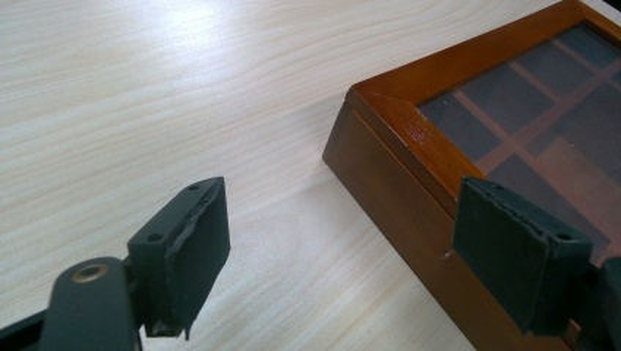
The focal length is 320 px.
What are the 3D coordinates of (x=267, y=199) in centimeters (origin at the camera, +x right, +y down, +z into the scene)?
(-2.5, 1.4, 18.3)

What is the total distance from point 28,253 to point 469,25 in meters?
0.404

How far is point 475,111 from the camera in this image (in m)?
0.175

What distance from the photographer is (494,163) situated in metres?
0.159

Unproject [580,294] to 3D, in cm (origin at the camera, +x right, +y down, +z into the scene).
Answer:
(5.3, 2.3, 6.2)

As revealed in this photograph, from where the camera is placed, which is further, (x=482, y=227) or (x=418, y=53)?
(x=418, y=53)

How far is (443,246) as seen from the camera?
151mm

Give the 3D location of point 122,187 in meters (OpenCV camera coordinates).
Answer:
(-0.101, 0.007, 0.169)

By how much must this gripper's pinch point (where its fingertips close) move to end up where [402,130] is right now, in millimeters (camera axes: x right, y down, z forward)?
(34, -29, 37)

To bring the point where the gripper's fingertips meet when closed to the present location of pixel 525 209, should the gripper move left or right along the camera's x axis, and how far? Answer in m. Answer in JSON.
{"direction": "right", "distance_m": 0.041}

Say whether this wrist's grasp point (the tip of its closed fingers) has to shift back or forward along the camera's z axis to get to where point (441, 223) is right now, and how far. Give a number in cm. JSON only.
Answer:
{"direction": "forward", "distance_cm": 3.3}

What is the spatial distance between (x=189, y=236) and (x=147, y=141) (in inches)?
5.47

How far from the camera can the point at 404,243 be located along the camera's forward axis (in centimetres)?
17.3

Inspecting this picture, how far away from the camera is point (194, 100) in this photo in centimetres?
20.9

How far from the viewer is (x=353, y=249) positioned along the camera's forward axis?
0.177 metres

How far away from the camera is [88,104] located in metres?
0.191

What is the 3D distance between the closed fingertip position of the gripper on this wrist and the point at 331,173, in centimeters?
8.8

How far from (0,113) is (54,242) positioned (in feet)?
0.293

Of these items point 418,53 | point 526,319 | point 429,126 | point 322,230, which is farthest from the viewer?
point 418,53

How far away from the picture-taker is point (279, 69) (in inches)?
9.45

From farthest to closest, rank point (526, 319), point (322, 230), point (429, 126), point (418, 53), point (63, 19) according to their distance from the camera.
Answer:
point (418, 53)
point (63, 19)
point (322, 230)
point (429, 126)
point (526, 319)

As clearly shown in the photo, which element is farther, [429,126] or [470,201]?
[429,126]

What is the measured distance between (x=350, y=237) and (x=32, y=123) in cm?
19.1

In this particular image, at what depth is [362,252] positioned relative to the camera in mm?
177

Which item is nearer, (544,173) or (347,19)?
(544,173)

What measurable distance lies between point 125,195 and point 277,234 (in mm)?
83
